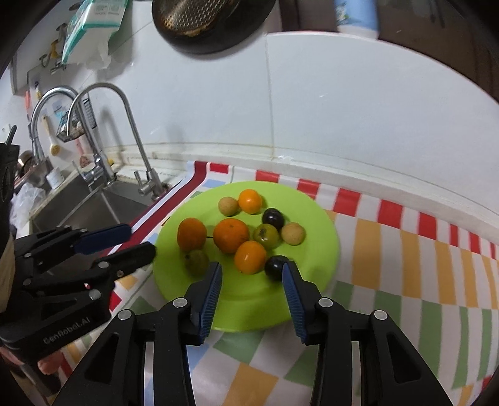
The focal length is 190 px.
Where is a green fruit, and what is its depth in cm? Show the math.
Pixel: (265, 234)
Edge pixels: (256, 227), (278, 243)
Apparent size = √((278 - 256)² + (243 - 227)²) = 27 px
True size ≈ 3.0 cm
Depth = focal length × true size / apparent size = 190 × 3.0 / 27 = 21.1 cm
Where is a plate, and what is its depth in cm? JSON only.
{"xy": [252, 302], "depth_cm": 16.8}
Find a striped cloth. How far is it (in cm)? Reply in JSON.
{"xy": [406, 262], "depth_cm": 18.1}
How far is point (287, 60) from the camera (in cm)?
19.3
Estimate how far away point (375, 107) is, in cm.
18.4
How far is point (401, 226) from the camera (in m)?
0.222
